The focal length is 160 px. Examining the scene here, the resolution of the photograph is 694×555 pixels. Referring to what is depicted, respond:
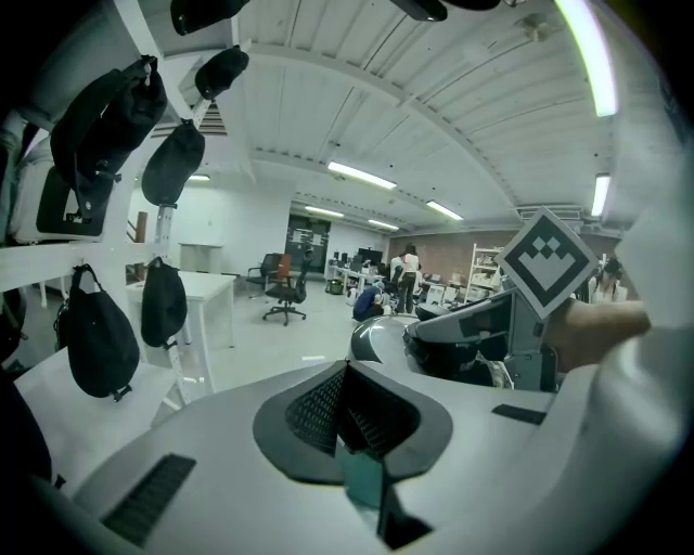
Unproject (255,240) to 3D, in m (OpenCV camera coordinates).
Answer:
(-2.183, -1.012, 3.657)

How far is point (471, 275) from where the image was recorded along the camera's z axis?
11.866ft

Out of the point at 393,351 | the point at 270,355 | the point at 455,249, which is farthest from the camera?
the point at 455,249

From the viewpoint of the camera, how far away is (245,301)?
289.0cm

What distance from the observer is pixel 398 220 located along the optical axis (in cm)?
534.7

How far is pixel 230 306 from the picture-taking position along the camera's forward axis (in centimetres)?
144.0

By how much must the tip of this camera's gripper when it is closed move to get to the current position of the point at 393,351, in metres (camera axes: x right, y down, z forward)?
(0.052, 0.035, 0.081)

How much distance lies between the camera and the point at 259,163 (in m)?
2.74

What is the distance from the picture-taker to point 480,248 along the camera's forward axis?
348.7 centimetres

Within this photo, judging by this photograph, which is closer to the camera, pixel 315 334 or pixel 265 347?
pixel 265 347

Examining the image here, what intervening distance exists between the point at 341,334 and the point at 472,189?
3.72 meters

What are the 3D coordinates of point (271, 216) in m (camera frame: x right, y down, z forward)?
(-1.838, -1.642, 3.765)

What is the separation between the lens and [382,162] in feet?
8.30

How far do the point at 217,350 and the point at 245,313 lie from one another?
1.07m

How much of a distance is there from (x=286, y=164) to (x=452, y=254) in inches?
197.78

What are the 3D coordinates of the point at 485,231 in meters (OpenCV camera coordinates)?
(3.945, -1.410, 3.682)

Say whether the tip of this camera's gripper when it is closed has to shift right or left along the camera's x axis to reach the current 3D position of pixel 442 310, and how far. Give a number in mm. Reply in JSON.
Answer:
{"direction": "right", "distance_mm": 121}

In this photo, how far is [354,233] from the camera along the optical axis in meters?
5.16

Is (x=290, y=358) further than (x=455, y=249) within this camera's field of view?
No

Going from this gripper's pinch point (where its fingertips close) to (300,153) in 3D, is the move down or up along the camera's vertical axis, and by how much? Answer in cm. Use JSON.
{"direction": "up", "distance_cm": 241.8}

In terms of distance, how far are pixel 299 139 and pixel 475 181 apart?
3.19 meters

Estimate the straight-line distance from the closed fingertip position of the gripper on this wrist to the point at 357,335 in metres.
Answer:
0.12

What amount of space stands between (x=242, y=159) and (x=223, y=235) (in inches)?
71.12

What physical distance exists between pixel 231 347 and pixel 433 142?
12.015ft

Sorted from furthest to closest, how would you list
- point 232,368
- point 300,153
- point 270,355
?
point 300,153 > point 270,355 > point 232,368

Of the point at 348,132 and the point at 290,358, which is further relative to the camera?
the point at 348,132

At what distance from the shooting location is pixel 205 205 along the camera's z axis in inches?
118.15
